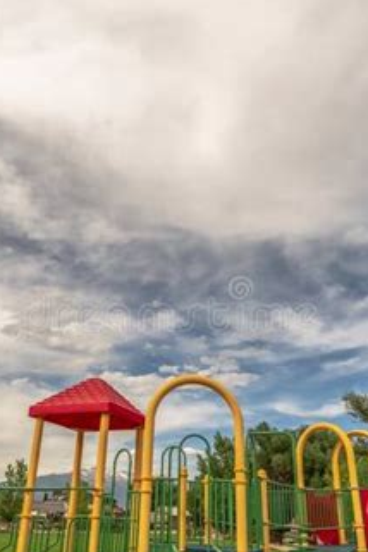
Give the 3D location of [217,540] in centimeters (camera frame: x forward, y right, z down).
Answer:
(795, 51, 407)

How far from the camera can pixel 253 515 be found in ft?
25.1

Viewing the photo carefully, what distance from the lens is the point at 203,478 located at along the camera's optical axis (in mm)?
8244

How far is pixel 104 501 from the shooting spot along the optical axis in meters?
7.17

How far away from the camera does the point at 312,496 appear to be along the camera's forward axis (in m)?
17.0

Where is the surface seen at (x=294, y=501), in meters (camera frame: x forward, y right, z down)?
(8.66, 1.82, 3.77)

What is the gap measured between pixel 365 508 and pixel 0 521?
41.1 meters

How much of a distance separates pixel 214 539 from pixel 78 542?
215 cm

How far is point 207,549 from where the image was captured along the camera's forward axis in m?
7.00

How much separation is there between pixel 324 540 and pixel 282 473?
24899 mm

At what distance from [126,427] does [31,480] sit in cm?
151

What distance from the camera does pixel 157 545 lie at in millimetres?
7426

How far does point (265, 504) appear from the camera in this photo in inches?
302

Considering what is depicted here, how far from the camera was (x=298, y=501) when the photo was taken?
834 cm

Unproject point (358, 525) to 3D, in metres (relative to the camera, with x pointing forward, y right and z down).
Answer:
(8.64, 2.87, 4.15)

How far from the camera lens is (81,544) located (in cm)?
760

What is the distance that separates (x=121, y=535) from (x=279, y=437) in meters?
28.9

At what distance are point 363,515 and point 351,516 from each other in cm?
32
